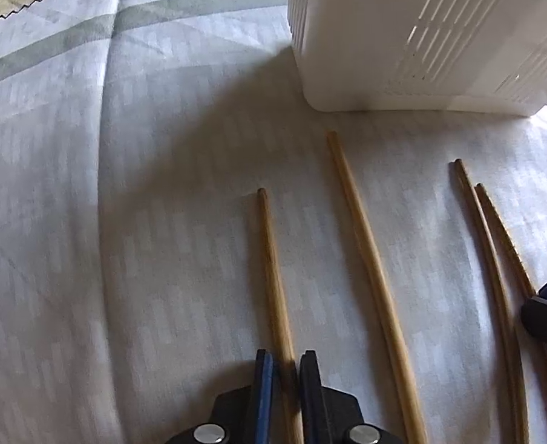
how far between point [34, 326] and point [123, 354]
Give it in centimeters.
4.2 cm

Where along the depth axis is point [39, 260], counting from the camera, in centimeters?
13.2 cm

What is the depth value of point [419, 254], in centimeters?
13.7 cm

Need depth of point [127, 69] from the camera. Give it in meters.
0.161 m

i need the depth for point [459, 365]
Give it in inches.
4.9 in

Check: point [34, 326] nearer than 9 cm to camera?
no

